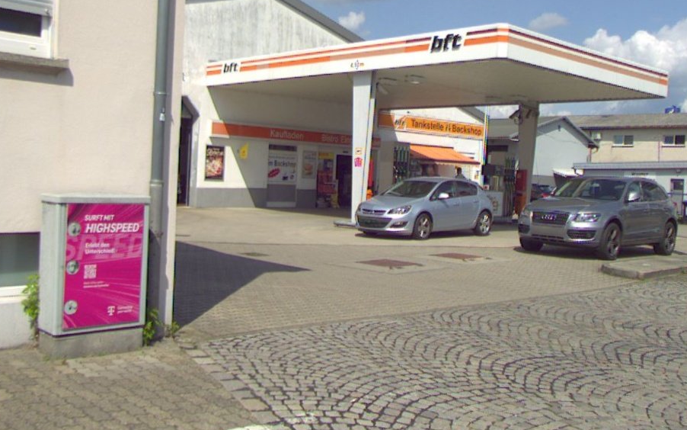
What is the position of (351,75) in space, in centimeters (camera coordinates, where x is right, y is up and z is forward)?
(21, 403, 2263)

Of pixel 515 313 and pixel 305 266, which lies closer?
pixel 515 313

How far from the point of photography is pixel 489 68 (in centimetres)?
2034

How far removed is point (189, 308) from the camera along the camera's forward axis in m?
7.67

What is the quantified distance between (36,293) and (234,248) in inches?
354

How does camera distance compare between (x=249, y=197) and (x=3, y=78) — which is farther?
(x=249, y=197)

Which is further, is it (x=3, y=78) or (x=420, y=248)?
(x=420, y=248)

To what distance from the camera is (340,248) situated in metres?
15.3

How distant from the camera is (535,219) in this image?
1568 centimetres

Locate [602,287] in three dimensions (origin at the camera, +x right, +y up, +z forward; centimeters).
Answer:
(368, -100, 1133)

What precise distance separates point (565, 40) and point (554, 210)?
6.14 m

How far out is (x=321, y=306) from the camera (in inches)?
326

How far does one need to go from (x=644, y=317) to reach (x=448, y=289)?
7.96ft

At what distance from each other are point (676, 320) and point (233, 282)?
5194mm

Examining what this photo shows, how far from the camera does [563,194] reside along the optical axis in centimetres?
1638

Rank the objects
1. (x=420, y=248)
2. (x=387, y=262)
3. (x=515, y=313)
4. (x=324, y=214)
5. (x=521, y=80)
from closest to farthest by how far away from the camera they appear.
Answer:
(x=515, y=313) < (x=387, y=262) < (x=420, y=248) < (x=521, y=80) < (x=324, y=214)

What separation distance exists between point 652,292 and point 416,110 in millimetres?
23802

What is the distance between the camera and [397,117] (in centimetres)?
3366

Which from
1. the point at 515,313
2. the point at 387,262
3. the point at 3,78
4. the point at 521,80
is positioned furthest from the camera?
the point at 521,80

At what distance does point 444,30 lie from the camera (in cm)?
1913

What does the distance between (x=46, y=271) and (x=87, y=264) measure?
0.30 m

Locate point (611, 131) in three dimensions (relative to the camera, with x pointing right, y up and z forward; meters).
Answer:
(25.98, 7.91, 76.52)

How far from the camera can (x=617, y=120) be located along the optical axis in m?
76.7
